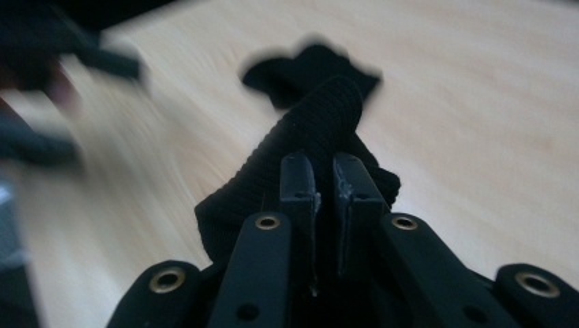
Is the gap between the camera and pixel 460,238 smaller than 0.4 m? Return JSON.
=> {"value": true}
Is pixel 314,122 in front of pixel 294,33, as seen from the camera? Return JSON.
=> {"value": true}
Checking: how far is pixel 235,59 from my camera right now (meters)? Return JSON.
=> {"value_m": 0.360}
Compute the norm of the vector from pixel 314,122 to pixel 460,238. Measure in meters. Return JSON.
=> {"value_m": 0.153}
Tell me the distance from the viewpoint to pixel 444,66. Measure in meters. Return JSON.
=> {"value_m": 0.314}
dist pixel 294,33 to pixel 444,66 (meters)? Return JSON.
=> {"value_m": 0.186}
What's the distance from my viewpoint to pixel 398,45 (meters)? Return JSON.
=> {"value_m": 0.346}
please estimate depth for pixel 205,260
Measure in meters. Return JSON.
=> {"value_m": 0.204}
